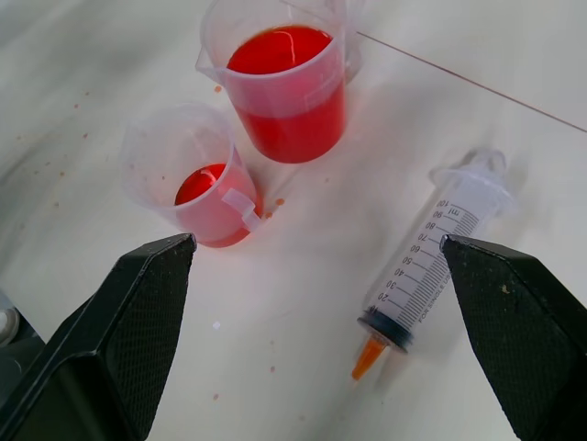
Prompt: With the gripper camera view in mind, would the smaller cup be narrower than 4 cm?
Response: no

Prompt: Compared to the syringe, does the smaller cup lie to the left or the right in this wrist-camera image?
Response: left

